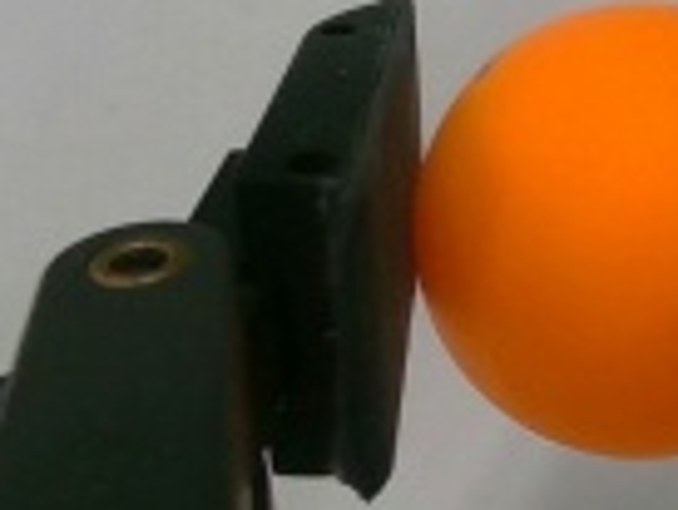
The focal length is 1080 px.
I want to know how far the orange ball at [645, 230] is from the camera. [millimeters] It's roughly 88 mm from the lens.
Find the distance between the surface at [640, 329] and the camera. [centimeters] Approximately 9 cm.
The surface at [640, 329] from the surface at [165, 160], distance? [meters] Straight line: 0.13 m.
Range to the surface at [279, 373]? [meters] Approximately 0.09 m.
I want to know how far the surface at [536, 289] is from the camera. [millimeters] Maybe 93 mm.
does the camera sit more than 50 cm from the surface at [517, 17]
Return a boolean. false
